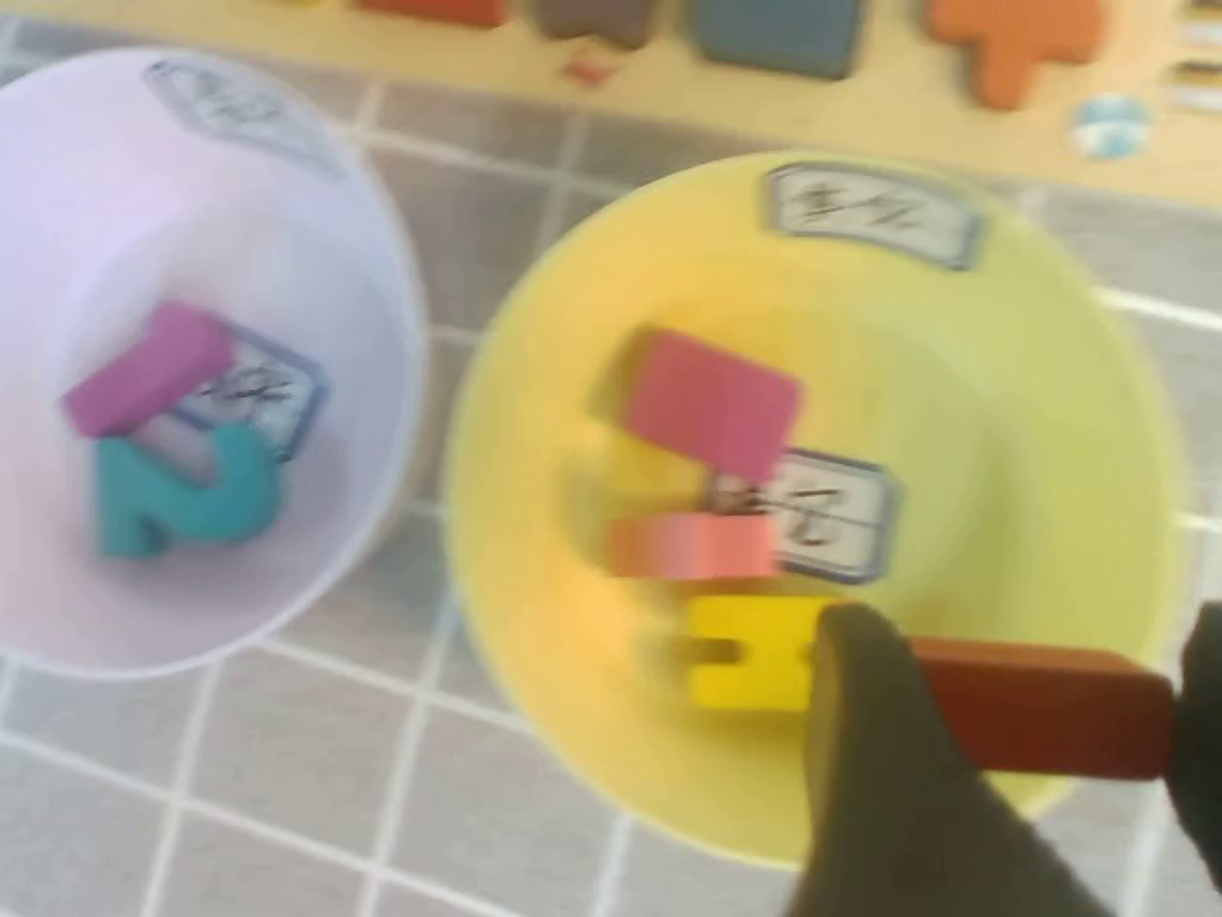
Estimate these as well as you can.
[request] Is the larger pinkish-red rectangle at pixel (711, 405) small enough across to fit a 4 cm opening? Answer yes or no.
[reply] Yes
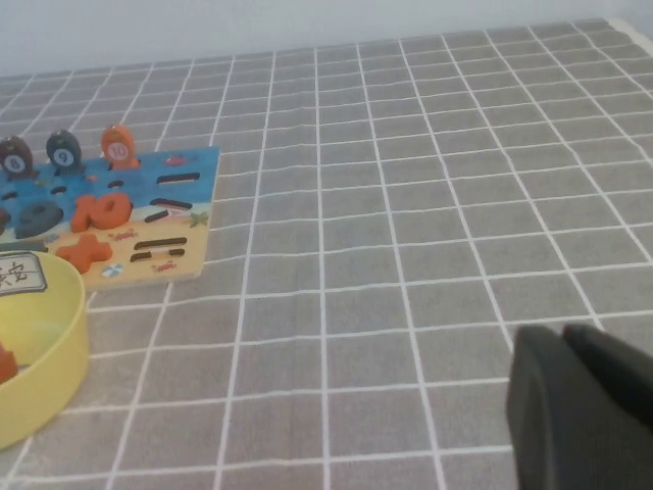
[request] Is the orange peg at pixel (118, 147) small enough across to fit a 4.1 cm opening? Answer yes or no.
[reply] Yes
